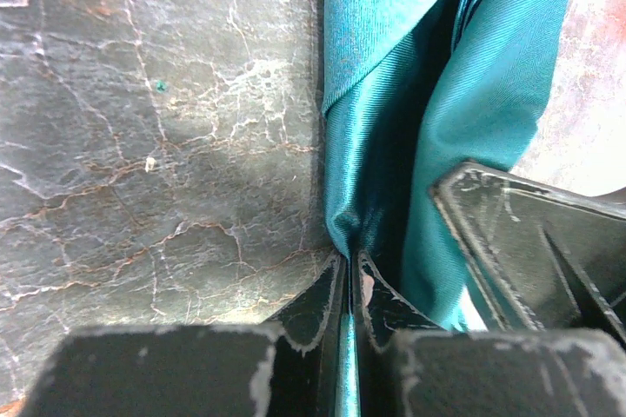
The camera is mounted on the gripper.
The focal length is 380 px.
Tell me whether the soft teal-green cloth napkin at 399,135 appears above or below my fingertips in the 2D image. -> above
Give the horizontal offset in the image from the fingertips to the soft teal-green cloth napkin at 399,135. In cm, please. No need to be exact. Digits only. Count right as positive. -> +2
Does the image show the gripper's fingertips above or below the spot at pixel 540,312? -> above
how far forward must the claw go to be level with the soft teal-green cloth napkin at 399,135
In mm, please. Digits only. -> 26
